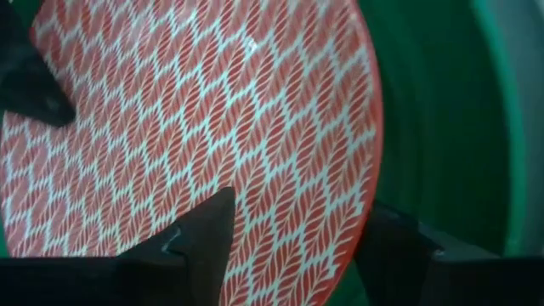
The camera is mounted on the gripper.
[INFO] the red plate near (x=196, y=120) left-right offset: Left 4.2 cm.
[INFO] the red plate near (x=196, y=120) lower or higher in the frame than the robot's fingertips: Higher.
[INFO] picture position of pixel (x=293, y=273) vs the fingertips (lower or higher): Lower.
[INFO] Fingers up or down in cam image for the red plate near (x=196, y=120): Up.
